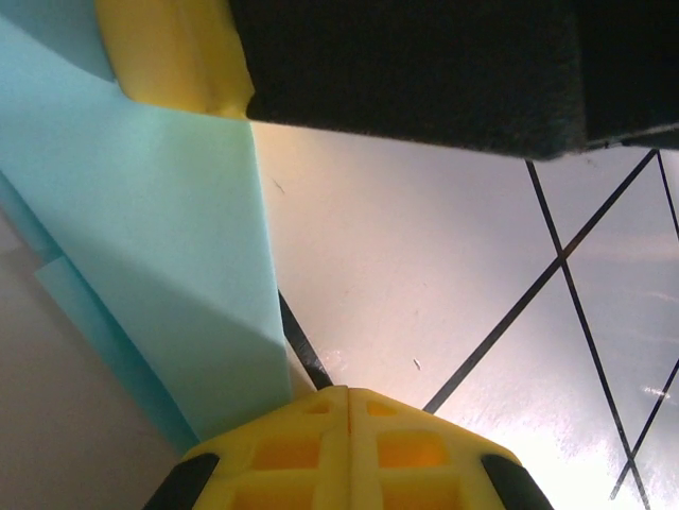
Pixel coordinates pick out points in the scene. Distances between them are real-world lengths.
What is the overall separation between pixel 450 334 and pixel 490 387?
2.5 cm

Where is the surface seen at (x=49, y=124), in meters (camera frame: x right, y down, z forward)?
(-0.046, -0.021, 0.066)

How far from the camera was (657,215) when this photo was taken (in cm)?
19.6

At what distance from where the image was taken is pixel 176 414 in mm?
77

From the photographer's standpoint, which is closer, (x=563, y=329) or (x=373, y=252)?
(x=373, y=252)

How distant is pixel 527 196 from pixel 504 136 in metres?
0.107

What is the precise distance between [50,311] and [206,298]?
0.025m

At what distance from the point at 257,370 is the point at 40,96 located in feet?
0.198

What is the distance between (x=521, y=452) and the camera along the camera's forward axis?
5.30 inches

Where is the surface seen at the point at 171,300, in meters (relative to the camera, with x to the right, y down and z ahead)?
(-0.030, 0.008, 0.076)

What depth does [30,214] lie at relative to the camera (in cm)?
6.5

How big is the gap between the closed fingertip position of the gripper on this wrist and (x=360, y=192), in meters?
0.050

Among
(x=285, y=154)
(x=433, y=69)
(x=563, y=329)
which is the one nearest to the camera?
(x=433, y=69)

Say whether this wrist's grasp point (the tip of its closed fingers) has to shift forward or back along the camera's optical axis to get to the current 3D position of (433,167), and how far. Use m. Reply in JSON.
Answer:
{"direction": "forward", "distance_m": 0.020}

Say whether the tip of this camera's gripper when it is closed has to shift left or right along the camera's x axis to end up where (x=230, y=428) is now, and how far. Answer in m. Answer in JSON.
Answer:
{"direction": "left", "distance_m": 0.022}

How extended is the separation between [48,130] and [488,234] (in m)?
0.111

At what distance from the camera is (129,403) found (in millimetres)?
73

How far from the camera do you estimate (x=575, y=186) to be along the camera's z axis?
0.508 feet

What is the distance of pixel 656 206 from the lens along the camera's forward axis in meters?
0.195

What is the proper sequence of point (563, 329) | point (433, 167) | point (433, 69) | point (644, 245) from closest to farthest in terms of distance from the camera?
1. point (433, 69)
2. point (433, 167)
3. point (563, 329)
4. point (644, 245)

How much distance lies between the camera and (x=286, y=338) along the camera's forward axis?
0.293 ft

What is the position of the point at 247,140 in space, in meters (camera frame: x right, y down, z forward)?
(-0.018, -0.023, 0.084)

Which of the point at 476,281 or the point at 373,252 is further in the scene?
the point at 476,281

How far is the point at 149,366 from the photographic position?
7.4 cm

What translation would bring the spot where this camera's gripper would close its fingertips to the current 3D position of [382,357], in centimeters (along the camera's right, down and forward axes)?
(1.0, -1.0, 1.0)

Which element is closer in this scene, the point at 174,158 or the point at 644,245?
the point at 174,158
